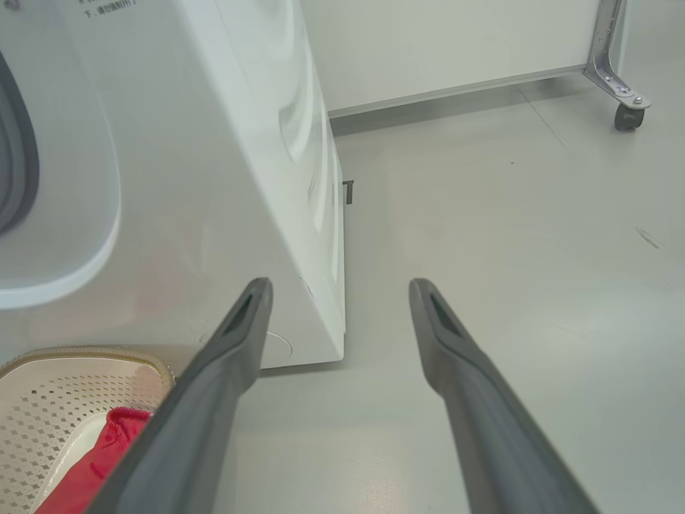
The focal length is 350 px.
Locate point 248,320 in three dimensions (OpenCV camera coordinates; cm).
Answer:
(-2.2, 1.5, 8.2)

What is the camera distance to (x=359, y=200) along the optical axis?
2.211ft

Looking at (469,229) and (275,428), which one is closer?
(275,428)

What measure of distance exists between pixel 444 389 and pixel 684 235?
609mm

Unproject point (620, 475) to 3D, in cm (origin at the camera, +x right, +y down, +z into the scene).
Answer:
(25.6, 20.1, 32.5)

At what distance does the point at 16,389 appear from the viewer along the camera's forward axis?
0.384m

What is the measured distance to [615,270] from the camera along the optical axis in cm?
47.5

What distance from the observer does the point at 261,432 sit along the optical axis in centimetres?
40.7

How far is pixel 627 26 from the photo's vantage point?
0.684 m

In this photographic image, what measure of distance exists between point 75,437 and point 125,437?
4.74 inches

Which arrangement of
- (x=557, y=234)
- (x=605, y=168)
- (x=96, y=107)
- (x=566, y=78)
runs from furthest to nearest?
(x=566, y=78), (x=605, y=168), (x=557, y=234), (x=96, y=107)

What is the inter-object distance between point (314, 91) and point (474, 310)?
376mm

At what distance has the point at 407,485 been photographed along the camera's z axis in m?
0.348

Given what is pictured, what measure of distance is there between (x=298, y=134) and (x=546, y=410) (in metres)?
0.387

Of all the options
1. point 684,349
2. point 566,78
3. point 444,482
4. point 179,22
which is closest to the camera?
point 179,22

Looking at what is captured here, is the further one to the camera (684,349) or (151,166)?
(684,349)

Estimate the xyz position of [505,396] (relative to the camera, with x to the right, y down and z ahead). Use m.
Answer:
(0.032, 0.027, 0.071)

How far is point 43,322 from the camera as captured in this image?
13.50 inches

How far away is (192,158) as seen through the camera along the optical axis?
0.706 ft

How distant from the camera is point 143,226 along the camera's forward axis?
254 millimetres

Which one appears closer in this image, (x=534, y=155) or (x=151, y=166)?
(x=151, y=166)

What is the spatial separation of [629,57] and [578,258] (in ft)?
2.280

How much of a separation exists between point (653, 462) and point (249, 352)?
0.431 metres
